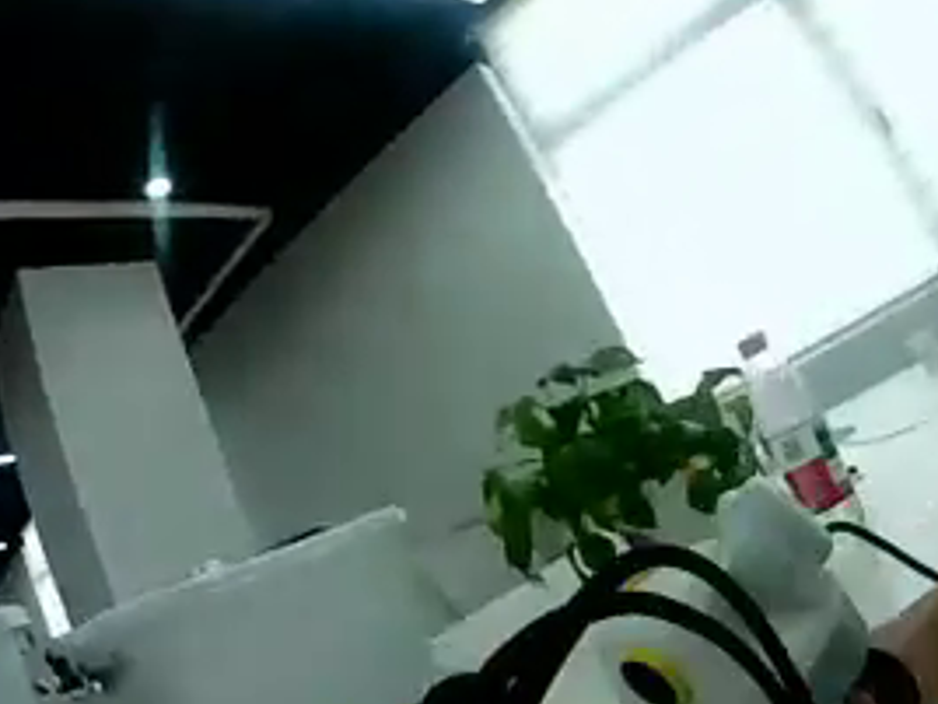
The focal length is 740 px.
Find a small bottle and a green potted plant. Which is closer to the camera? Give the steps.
Small bottle: at (785, 425), depth ≈ 67.1 cm
Green potted plant: at (600, 446), depth ≈ 96.1 cm
Comparison: 67.1 < 96.1
Closer to the camera: small bottle
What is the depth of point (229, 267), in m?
4.074
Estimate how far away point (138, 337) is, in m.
3.169
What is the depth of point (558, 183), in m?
2.846
